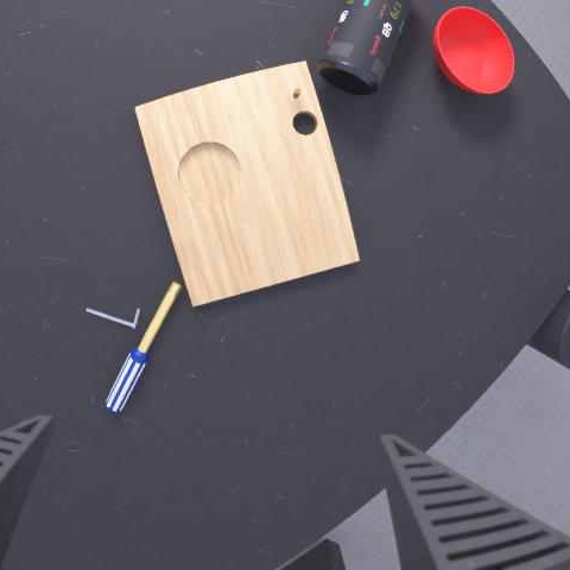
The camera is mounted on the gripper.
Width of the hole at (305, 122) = 2 centimeters
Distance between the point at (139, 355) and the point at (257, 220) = 16 centimeters
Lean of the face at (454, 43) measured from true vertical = 90 degrees
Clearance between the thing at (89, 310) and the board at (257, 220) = 5 centimeters
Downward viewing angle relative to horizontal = 76 degrees
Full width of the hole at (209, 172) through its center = 5 centimeters
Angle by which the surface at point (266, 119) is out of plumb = 90 degrees
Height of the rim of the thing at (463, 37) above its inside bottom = 3 centimeters
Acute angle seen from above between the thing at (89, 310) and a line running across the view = 19 degrees
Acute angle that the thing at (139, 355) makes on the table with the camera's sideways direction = 59 degrees
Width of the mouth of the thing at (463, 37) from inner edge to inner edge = 8 centimeters
